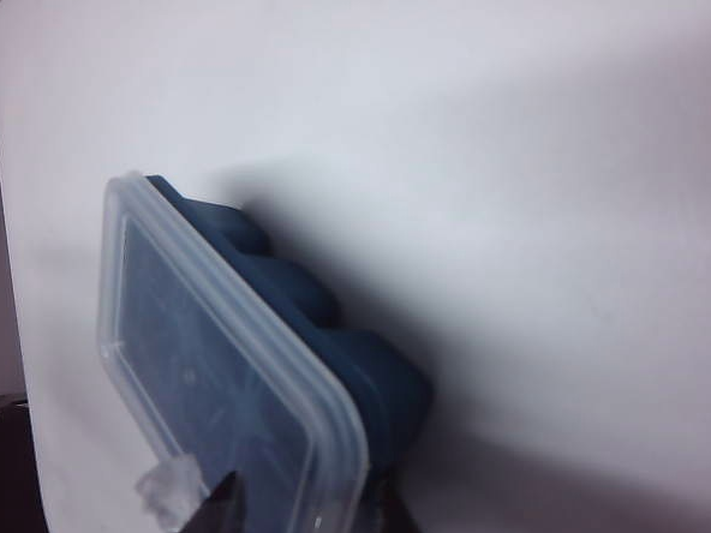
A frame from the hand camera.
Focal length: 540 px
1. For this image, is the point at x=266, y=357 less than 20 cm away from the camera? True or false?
True.
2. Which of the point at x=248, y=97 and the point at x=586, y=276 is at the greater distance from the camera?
point at x=248, y=97
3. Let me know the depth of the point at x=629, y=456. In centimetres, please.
9.4
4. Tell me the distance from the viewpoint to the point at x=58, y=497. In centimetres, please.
44.6
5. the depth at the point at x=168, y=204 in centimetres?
14.8
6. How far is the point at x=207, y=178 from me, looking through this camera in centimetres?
20.1
